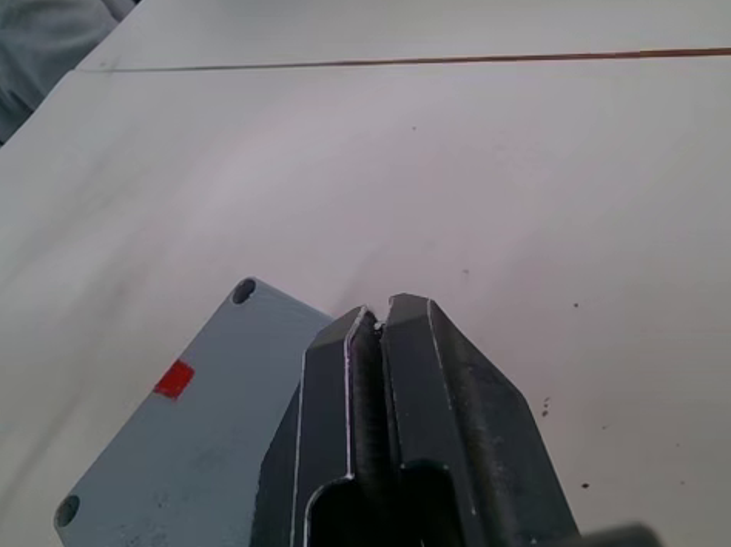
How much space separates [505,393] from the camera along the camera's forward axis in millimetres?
73

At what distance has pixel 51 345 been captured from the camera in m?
0.29

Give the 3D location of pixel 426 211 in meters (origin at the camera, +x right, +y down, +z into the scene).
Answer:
(0.021, -0.021, 0.213)

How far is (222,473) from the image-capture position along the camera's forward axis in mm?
110

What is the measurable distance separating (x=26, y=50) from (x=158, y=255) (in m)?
0.66

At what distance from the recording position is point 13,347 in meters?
0.30

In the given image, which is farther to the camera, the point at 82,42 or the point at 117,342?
the point at 82,42

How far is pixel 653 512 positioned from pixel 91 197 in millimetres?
355

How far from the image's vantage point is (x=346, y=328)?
0.334 feet

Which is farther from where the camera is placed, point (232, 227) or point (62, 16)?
point (62, 16)

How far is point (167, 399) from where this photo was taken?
0.13m

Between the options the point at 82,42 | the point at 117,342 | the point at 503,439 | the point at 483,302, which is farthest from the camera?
the point at 82,42

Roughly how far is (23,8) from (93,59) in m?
0.28

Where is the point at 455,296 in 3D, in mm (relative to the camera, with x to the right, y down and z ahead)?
(27, 7, 183)

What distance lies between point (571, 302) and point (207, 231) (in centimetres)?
16.6

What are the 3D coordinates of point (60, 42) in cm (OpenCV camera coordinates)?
(-38.9, -29.5, 76.2)

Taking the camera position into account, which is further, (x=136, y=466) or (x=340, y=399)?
(x=136, y=466)

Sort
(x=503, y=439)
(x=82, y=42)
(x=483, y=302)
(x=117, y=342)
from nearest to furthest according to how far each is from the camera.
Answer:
(x=503, y=439) < (x=483, y=302) < (x=117, y=342) < (x=82, y=42)

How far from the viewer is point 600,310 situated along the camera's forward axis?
16.4cm

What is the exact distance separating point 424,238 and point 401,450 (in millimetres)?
144

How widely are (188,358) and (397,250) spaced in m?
0.09

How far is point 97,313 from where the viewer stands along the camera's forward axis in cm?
28.3

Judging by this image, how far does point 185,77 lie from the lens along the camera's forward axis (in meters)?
0.42
